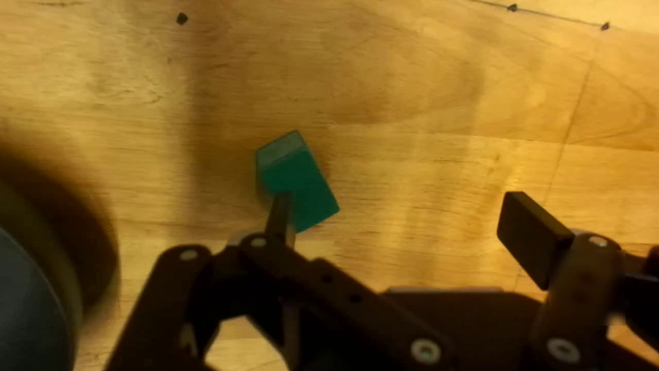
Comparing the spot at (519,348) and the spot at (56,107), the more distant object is the spot at (56,107).
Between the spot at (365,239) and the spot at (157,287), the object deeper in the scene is the spot at (365,239).
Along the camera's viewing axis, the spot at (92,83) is 17.9 cm out.
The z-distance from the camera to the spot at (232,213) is 21.0 cm.
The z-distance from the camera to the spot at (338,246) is 22.4 cm.
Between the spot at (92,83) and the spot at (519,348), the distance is 20.0 cm.
